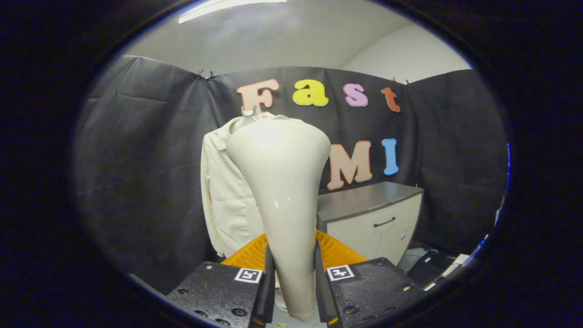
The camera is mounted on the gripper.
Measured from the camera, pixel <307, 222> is 0.104 m away.
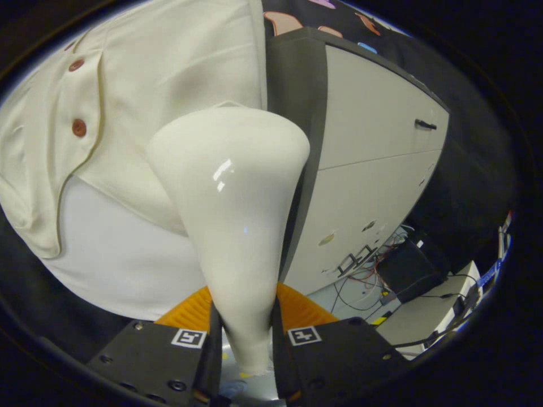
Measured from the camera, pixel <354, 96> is 0.125 m away.
